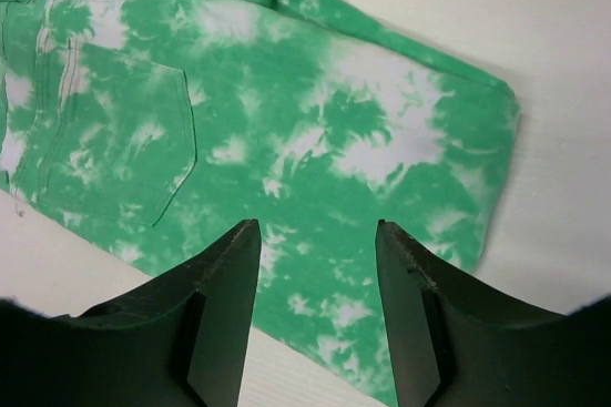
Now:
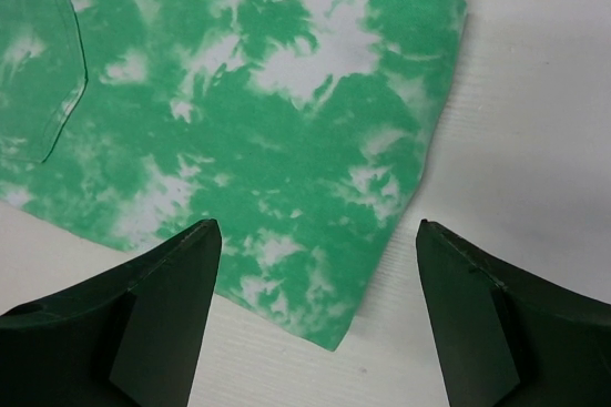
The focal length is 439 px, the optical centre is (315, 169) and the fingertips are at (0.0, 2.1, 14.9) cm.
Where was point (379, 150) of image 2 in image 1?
[443, 228]
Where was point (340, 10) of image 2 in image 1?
[411, 111]
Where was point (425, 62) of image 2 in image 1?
[484, 155]
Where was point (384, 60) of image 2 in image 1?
[448, 152]
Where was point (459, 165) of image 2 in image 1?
[516, 244]
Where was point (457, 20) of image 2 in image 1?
[511, 121]
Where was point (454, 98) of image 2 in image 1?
[510, 185]
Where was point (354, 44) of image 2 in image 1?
[422, 139]
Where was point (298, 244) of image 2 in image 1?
[369, 309]
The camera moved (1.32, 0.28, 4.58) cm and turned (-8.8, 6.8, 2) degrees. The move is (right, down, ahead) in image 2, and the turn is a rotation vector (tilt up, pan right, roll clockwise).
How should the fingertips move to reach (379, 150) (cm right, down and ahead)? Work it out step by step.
Same point in image 1: (443, 228)
Lens distortion: small
With the camera's turn undone = (443, 228) rotated by (8.8, -6.8, -2) degrees = (388, 156)
Shift in x = 388 − 379 = 9 px, too small to triangulate
Depth ≈ 24.7 cm
Right of the camera = (x − centre x) × depth / focal length = (379 − 315) × 24.7 / 439 = 3.6 cm
Down from the camera = (y − centre y) × depth / focal length = (150 − 169) × 24.7 / 439 = -1.1 cm
Offset = (right, down, depth) − fingertips = (3.6, -1.1, 24.7) − (0.0, 2.1, 14.9) = (3.6, -3.2, 9.8) cm
Would closing now pinch that exact spot? no
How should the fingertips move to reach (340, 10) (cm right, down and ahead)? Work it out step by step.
Same point in image 1: (411, 111)
Lens distortion: small
With the camera's turn undone = (411, 111) rotated by (8.8, -6.8, -2) degrees = (356, 40)
Shift in y = 40 − 10 = 30 px
Pixels from centre = 40 − 169 = -129 px
Depth = (focal length × move down − pixels from centre × move ahead) / shift = (439 × 0.28 − (-129) × 4.58) / 30 = (122.92 − (-590.82)) / 30 = 713.74 / 30 = 23.8 cm
Right of the camera = (x − centre x) × depth / focal length = (340 − 315) × 23.8 / 439 = 1.4 cm
Down from the camera = (y − centre y) × depth / focal length = (10 − 169) × 23.8 / 439 = -8.6 cm
Offset = (right, down, depth) − fingertips = (1.4, -8.6, 23.8) − (0.0, 2.1, 14.9) = (1.4, -10.7, 8.9) cm
Would closing now pinch that exact spot? no
